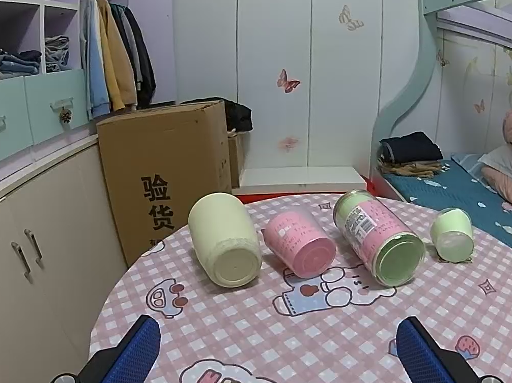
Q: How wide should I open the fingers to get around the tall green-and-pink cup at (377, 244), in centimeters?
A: 6.2
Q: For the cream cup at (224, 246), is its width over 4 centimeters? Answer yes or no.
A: Yes
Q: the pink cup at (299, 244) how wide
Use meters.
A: 0.056
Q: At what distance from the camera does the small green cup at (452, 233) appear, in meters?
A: 0.348
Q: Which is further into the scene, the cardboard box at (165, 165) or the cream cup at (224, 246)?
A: cardboard box
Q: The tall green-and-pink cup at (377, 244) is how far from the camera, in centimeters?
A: 31.3
